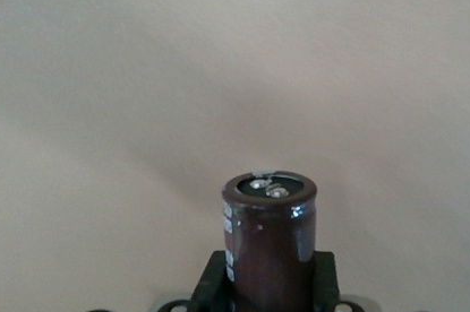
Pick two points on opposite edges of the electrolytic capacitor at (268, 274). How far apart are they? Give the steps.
True size ≈ 2.7 cm
Edges: (227, 274), (313, 274)
Size in the image = 313 - 227 = 86 px
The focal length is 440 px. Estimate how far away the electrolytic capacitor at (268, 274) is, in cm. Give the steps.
Distance = focal length · true size / size in the image = 440 · 2.7 / 86 = 13.8 cm
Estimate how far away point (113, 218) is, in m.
0.225
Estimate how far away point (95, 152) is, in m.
0.218
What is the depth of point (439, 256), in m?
0.214
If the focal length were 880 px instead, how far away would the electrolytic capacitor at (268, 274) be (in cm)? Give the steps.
Distance = focal length · true size / size in the image = 880 · 2.7 / 86 = 27.6 cm
